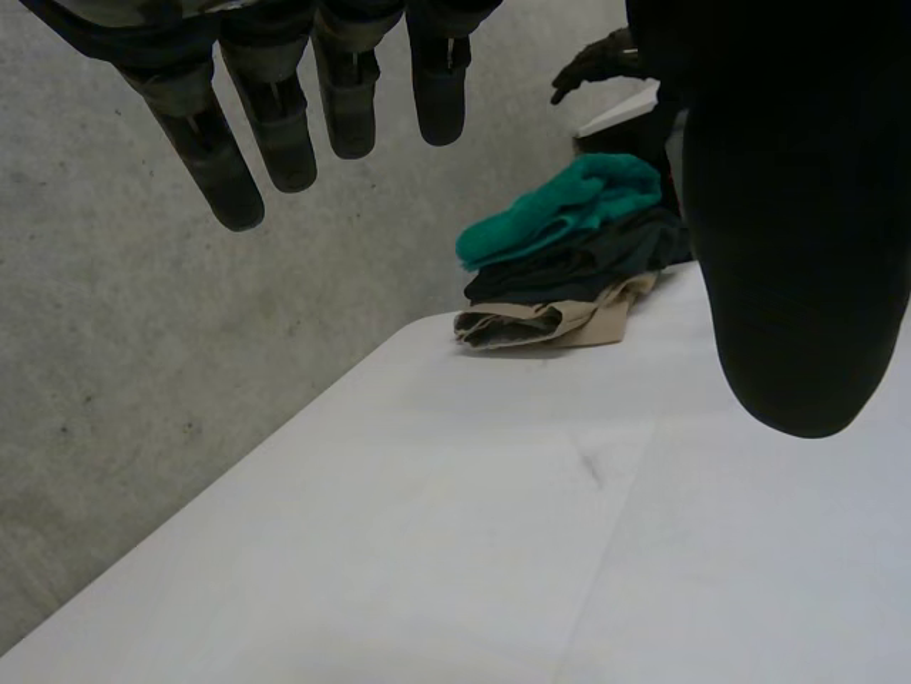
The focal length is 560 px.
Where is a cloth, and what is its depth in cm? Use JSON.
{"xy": [561, 324], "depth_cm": 58.8}
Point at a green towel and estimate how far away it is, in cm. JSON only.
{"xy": [602, 185], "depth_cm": 61.8}
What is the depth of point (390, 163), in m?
1.039
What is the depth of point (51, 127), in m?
0.612
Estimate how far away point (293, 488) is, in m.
0.591
